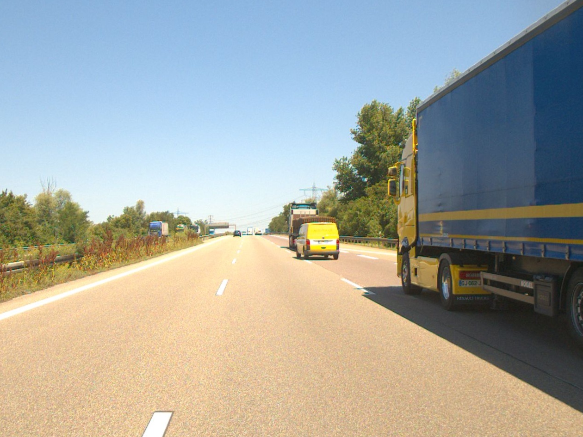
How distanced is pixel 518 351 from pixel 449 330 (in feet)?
6.38

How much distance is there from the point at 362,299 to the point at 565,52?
801cm

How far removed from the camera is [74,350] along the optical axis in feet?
31.2

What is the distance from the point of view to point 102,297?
56.3ft

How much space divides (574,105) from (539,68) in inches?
50.9

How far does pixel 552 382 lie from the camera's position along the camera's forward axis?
7.46 meters

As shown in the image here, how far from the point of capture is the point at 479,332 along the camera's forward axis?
1105cm

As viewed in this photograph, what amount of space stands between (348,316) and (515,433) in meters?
7.43

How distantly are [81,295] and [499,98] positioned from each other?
1084 cm

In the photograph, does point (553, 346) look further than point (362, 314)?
No

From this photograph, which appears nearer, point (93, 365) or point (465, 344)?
point (93, 365)

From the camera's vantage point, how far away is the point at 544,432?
18.5 feet

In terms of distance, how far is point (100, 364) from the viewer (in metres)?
8.49

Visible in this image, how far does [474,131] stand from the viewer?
41.8 feet

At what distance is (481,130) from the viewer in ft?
40.4

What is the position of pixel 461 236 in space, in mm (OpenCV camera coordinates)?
(3027, 311, 13579)

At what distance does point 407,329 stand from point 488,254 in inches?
110

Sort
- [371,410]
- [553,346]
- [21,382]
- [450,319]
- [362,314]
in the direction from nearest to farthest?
1. [371,410]
2. [21,382]
3. [553,346]
4. [450,319]
5. [362,314]

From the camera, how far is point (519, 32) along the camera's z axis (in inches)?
420

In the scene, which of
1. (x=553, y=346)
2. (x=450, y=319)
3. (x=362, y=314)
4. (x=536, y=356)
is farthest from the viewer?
(x=362, y=314)

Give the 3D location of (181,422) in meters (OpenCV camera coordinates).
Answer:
(-0.87, 1.54, 5.87)

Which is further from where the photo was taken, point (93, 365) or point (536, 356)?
point (536, 356)

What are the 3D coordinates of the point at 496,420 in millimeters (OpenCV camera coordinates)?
(1604, 1507, 5939)
